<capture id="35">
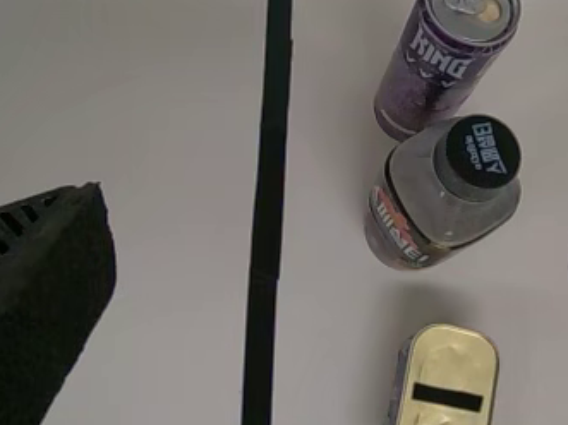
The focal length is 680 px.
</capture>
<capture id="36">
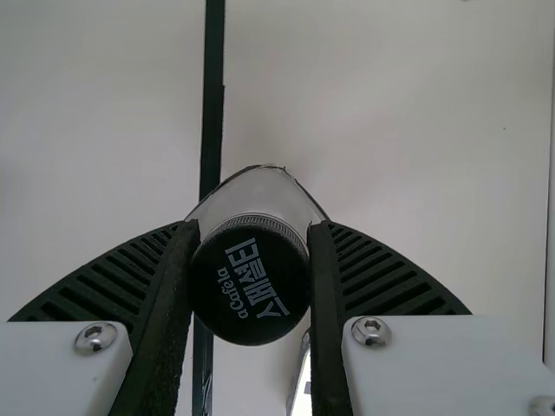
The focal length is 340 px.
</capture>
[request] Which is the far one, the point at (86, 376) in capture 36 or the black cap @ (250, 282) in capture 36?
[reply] black cap @ (250, 282) in capture 36
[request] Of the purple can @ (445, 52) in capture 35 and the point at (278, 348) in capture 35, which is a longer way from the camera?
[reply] point at (278, 348) in capture 35
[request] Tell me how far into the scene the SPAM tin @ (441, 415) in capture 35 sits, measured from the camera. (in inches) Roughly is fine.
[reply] 16
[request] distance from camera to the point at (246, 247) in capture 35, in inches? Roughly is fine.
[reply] 18
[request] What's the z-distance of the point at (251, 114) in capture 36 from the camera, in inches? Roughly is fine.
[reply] 12
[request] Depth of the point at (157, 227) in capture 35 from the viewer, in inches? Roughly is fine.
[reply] 18
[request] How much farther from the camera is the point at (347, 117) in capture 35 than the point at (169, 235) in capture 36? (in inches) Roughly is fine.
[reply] 15
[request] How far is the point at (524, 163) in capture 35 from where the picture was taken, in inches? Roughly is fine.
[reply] 19
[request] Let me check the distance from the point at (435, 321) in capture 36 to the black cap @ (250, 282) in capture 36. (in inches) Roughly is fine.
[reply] 2
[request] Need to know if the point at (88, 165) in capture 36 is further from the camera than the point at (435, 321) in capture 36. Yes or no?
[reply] yes
